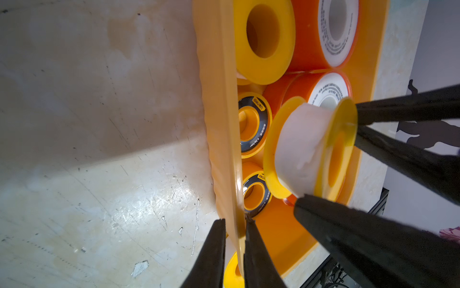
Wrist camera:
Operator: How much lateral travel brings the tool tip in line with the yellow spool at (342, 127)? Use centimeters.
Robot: 5.9 centimeters to the right.
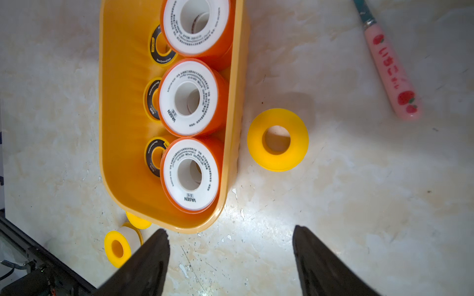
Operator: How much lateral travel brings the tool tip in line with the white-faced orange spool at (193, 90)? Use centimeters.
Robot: 4.2 centimeters to the left.
